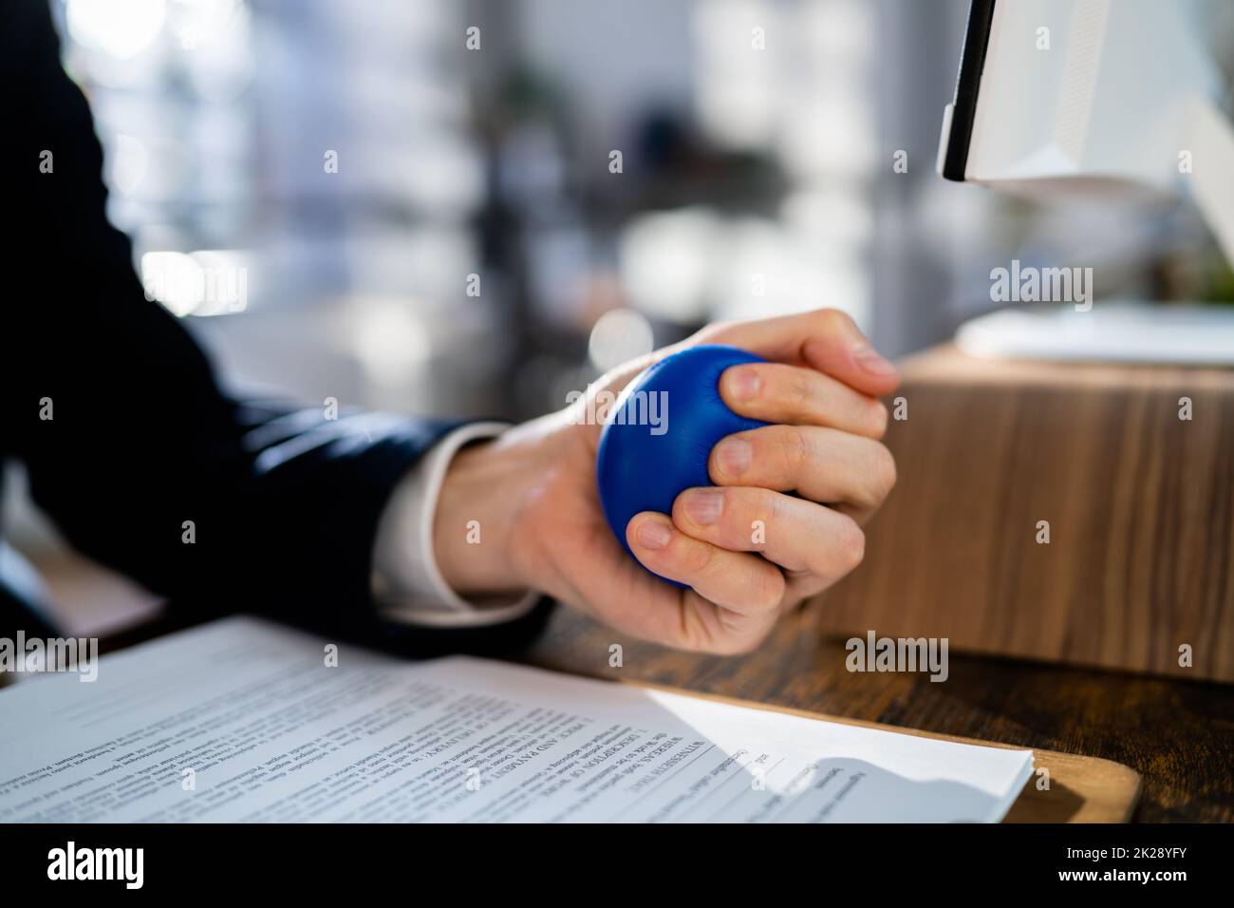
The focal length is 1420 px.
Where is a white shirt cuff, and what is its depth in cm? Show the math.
Pixel: (415, 549)
Endpoints: (427, 452), (432, 625)
Apparent size = √((432 - 427)² + (625 - 452)²) = 173 px
Actual size ≈ 5.5 cm
Depth = focal length × actual size / apparent size = 1420 × 5.5 / 173 = 45.1 cm
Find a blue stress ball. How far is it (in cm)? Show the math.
Pixel: (665, 434)
Endpoints: (608, 525), (722, 348)
Apparent size = √((722 - 608)² + (525 - 348)²) = 211 px
Actual size ≈ 5.6 cm
Depth = focal length × actual size / apparent size = 1420 × 5.6 / 211 = 37.7 cm
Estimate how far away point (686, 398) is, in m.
0.372
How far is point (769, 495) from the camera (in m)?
0.371
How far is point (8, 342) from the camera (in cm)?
55.8
